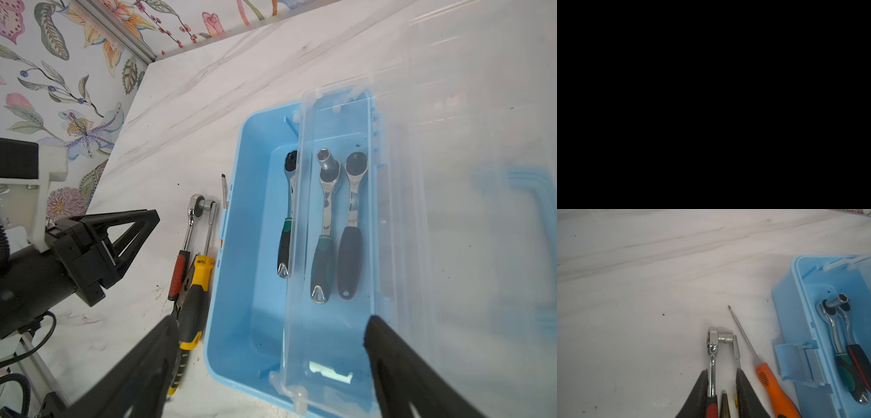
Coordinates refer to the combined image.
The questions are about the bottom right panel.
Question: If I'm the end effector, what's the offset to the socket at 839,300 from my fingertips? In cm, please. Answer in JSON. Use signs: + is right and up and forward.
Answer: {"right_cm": 19.0, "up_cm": 1.7, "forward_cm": 11.2}

